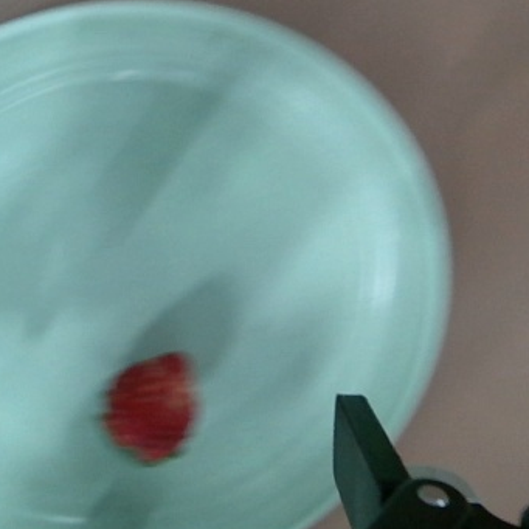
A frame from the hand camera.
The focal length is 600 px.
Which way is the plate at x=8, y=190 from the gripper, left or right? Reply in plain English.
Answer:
To bring the tool in line with the plate at x=8, y=190, nudge it left.
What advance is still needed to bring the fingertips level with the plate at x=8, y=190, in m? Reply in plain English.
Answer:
Along the gripper's pointing direction, the plate at x=8, y=190 lies ahead of the fingertips by 0.017 metres.
